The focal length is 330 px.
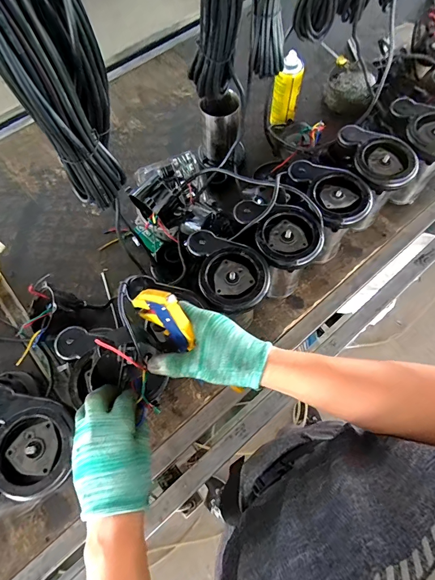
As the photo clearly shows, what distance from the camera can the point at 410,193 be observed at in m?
0.79

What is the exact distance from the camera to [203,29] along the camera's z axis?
42.3 centimetres

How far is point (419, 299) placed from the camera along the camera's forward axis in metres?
1.50

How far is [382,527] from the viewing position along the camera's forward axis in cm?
24.7

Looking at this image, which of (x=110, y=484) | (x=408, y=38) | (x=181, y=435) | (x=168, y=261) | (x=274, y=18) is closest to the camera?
(x=110, y=484)

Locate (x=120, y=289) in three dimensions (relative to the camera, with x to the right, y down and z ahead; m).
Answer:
(-0.159, 0.000, 0.550)

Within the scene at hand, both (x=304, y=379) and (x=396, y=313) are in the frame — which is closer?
(x=304, y=379)

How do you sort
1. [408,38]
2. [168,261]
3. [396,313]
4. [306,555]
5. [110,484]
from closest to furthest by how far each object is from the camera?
[306,555]
[110,484]
[168,261]
[408,38]
[396,313]

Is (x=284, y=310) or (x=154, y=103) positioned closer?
(x=284, y=310)

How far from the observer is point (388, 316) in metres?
1.48

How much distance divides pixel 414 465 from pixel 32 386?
64.1 centimetres

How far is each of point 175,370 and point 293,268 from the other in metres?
0.29

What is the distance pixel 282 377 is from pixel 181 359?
4.57 inches

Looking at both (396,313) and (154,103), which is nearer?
(154,103)

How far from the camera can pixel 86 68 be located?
1.129ft

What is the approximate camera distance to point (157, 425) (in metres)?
0.63

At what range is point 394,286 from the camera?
73.8 cm

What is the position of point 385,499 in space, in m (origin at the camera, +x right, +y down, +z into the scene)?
(0.139, 0.173, 0.276)

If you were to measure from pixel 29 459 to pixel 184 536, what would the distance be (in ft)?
3.36

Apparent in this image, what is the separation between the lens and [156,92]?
1.01 meters

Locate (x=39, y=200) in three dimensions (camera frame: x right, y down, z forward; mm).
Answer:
(-442, -223, 830)

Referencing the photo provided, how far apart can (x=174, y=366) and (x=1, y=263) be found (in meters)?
0.59

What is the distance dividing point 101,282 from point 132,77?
0.68 meters
